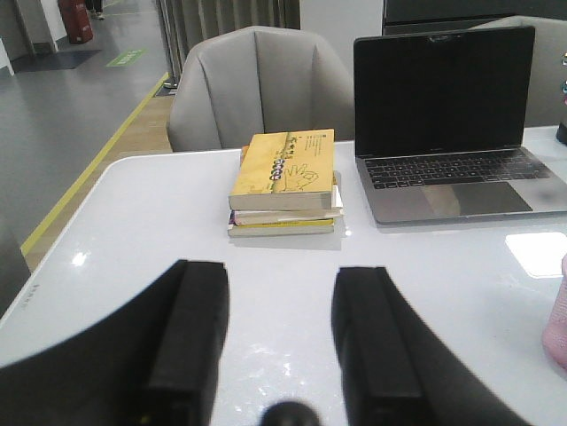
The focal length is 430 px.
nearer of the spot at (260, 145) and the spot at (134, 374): The spot at (134, 374)
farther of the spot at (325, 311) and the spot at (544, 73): The spot at (544, 73)
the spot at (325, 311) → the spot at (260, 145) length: 34 centimeters
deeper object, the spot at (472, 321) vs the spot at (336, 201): The spot at (336, 201)
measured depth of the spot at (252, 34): 111 centimeters
